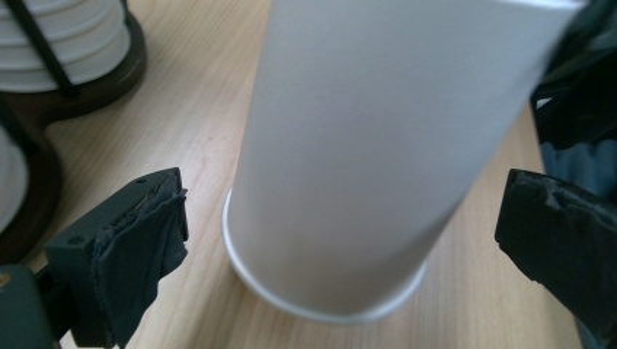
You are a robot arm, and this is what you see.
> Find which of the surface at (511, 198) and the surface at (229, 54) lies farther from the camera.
surface at (229, 54)
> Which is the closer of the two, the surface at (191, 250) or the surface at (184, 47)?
surface at (191, 250)
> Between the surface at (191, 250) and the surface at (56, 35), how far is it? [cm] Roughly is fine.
12
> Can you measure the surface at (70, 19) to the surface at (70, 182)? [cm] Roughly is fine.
8
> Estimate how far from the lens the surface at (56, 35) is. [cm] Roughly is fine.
14
